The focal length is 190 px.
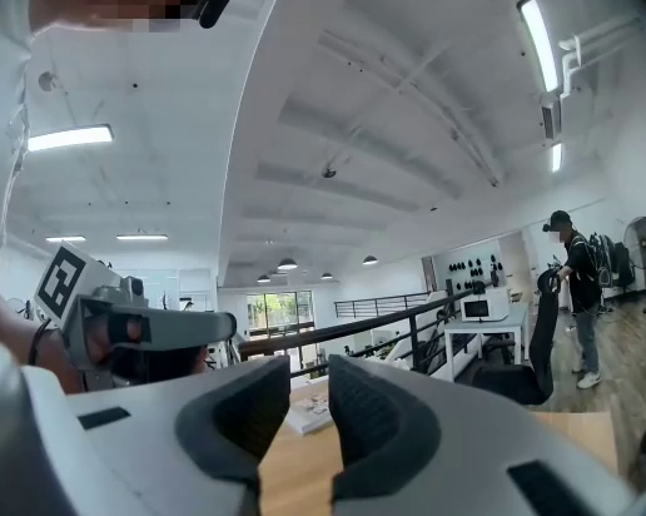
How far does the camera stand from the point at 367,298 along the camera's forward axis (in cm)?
725.6

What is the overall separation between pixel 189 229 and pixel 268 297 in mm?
3589

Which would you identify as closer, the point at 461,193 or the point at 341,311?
the point at 461,193

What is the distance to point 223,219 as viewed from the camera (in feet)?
6.174

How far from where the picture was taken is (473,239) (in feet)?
15.961

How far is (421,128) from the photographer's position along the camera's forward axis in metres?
2.562

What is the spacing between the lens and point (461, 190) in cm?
459.8

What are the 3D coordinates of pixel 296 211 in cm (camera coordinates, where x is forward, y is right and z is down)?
(509.2, -73.1, -129.5)

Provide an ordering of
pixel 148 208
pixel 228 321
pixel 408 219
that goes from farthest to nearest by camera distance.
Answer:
pixel 408 219 > pixel 148 208 > pixel 228 321

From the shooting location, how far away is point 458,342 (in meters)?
2.323

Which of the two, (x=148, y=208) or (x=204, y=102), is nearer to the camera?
(x=204, y=102)

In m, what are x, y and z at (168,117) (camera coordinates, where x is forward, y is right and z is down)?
(1.721, -2.012, -1.910)

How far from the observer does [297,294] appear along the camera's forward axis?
7217mm

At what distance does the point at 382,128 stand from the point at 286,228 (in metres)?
3.815

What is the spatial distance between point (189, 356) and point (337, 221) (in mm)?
5859

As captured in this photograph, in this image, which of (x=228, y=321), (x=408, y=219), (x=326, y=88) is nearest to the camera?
(x=228, y=321)

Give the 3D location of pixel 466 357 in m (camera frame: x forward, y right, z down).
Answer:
(2.089, 1.994, 1.343)

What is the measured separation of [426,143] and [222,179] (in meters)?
3.890

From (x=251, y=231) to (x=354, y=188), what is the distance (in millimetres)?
3136

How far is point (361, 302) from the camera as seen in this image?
7278 millimetres

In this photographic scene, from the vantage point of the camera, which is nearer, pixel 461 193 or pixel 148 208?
pixel 148 208

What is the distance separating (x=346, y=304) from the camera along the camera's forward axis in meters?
7.407

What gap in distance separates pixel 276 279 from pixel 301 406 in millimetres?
6635
